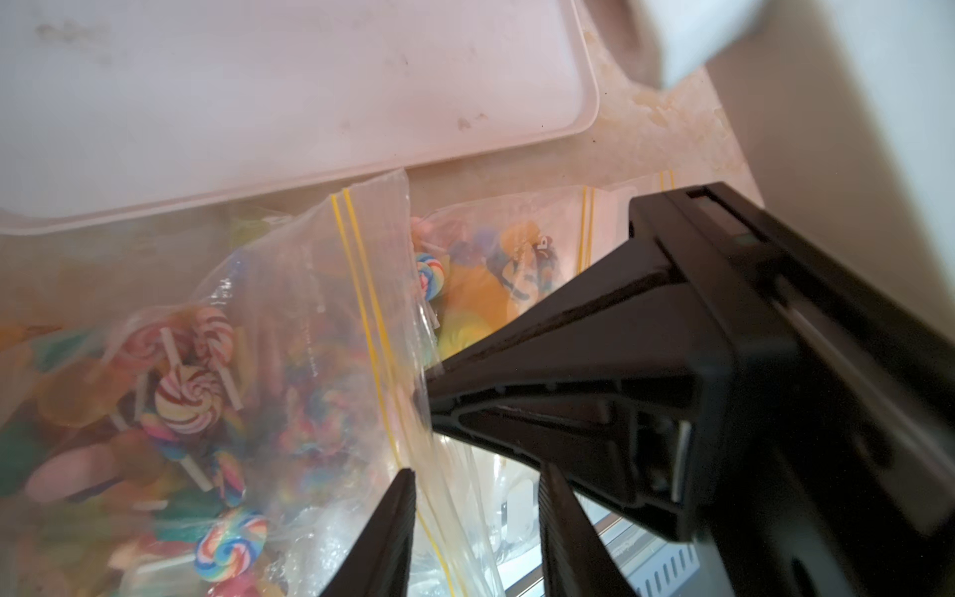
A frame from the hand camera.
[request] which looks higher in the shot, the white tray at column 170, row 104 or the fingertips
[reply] The white tray at column 170, row 104
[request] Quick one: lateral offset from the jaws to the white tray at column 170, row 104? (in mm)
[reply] Left by 156 mm
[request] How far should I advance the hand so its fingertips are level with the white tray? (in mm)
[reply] 133 mm
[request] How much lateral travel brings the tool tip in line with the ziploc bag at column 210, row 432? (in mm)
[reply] Left by 101 mm
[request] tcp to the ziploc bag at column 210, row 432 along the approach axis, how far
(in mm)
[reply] 30 mm
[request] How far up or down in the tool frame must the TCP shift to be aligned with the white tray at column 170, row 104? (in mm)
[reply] Up by 92 mm
